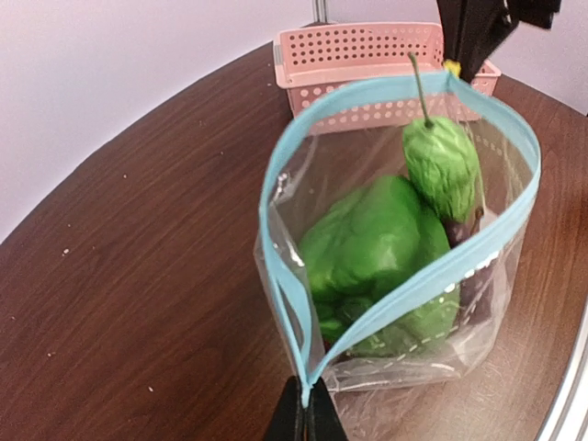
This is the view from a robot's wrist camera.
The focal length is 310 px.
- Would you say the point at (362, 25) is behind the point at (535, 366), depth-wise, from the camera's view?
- Yes
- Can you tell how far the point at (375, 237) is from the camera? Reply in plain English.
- I'd estimate 0.12 m.
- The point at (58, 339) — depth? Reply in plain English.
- Somewhere near 0.26 m.
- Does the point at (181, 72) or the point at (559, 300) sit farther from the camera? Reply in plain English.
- That would be the point at (181, 72).
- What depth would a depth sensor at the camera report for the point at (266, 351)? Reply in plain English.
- Roughly 0.24 m from the viewpoint.
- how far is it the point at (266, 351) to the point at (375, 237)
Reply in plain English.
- Roughly 0.17 m in a straight line.
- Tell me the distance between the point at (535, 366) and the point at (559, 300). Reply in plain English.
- Roughly 0.07 m in a straight line.
